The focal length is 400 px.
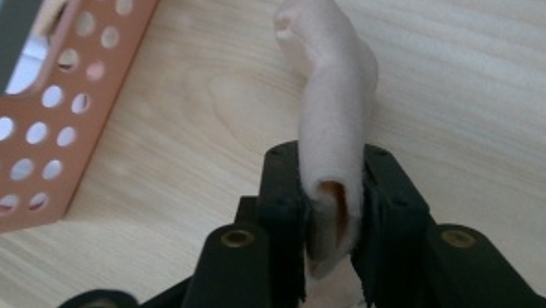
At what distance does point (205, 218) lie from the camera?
177 mm

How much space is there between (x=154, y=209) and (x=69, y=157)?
4.2 centimetres

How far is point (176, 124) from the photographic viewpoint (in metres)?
0.18

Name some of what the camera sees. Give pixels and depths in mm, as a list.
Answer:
- folded sock (334, 115): 89 mm

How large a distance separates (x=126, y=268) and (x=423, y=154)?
139 mm

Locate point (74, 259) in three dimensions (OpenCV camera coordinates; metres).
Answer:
(-0.093, 0.049, 0.191)

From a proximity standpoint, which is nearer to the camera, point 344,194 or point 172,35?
point 344,194

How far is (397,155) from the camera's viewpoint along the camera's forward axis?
0.521ft

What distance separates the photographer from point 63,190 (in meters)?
0.18

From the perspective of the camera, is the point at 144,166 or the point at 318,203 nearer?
the point at 318,203

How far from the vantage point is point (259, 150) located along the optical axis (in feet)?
0.57

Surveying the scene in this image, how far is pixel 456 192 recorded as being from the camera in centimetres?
15.3

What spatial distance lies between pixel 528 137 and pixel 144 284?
0.561 ft

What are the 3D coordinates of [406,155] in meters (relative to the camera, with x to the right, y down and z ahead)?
(0.053, 0.001, 0.158)

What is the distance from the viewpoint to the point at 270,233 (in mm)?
76

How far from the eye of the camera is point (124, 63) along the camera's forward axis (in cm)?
18.3

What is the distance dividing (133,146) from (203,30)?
0.06m

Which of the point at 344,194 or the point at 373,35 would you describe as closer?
the point at 344,194
